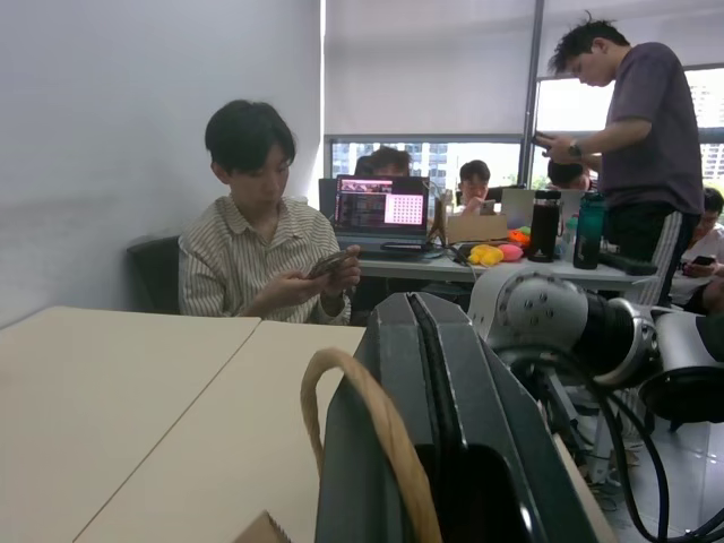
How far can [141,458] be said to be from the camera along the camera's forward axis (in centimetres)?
42.8

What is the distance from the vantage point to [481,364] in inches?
2.71

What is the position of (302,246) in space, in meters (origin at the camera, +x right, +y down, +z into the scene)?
(-0.140, -0.068, 1.071)

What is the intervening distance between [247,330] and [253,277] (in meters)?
0.260

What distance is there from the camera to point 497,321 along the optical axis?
304 mm

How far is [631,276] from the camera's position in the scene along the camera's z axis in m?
1.163

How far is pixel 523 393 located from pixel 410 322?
0.071ft

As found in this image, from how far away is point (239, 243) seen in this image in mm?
1009

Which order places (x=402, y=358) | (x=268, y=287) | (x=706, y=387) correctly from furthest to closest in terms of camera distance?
1. (x=268, y=287)
2. (x=706, y=387)
3. (x=402, y=358)

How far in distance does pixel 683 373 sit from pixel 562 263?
1075 millimetres

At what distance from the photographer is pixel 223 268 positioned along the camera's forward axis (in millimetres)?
989

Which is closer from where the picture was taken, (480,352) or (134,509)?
(480,352)

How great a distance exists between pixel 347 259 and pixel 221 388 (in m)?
0.397

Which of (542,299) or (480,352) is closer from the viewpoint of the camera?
(480,352)

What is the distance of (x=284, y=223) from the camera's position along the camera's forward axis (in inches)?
41.47

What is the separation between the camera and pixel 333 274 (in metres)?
0.897

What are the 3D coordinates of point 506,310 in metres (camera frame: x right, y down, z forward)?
(0.099, 0.025, 0.303)

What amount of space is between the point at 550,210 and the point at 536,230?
6.8cm

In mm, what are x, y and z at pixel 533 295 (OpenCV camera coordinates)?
(118, 15, 305)

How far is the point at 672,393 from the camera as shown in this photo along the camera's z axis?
0.306 meters

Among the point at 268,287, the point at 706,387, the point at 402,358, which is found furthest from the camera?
the point at 268,287

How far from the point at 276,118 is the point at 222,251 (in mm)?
315

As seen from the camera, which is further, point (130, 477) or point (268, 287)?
point (268, 287)
